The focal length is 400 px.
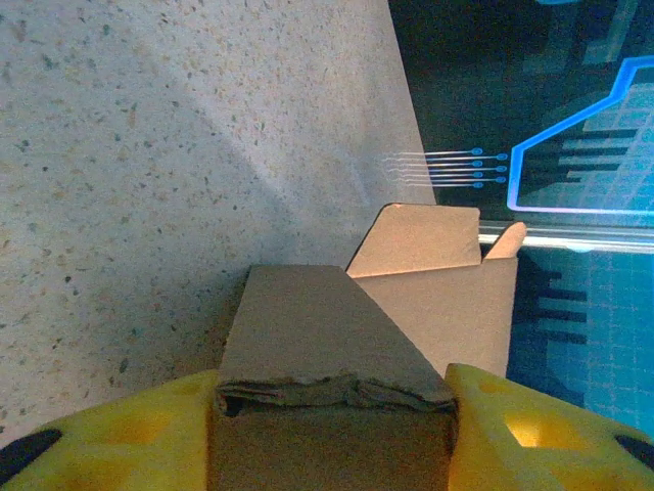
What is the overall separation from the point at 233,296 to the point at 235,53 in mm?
124

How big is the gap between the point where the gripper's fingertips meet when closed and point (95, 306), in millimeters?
95

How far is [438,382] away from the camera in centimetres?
8.3

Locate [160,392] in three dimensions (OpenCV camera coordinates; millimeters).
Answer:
(-32, 29, 77)

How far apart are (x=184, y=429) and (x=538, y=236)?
2.974 ft

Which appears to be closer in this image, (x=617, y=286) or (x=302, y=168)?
(x=302, y=168)

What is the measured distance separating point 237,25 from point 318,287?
13.9 cm

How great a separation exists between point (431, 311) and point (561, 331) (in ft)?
2.191

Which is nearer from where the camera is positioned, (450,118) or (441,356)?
(441,356)

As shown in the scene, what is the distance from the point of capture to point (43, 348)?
12.2cm

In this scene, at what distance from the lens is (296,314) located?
0.125 m

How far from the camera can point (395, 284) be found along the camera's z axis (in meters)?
0.248

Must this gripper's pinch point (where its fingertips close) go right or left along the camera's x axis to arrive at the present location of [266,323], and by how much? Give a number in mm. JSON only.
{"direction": "left", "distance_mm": 19}

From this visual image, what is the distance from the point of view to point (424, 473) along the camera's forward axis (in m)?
0.078

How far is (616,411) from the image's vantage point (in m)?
0.706

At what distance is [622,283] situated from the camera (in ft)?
2.542

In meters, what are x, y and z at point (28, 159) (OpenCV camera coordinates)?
(-0.087, -0.025, 0.115)

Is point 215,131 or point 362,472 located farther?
point 215,131

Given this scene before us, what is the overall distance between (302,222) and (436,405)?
0.695ft

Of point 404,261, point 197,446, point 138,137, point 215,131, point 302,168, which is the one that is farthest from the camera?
point 302,168

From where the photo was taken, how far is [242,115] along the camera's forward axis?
0.682 feet

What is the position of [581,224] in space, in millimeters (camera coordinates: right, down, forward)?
(519, -41, 803)

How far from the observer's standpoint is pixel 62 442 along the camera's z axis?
6.0 cm

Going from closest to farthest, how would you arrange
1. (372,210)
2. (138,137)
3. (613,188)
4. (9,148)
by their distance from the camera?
(9,148), (138,137), (372,210), (613,188)

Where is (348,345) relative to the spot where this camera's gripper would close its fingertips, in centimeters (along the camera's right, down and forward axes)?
(0.4, -0.9, 0.7)

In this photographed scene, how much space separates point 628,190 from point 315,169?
64.0 cm

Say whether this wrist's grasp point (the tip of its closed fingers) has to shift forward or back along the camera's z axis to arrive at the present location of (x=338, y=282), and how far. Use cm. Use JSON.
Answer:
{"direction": "forward", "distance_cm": 8.3}
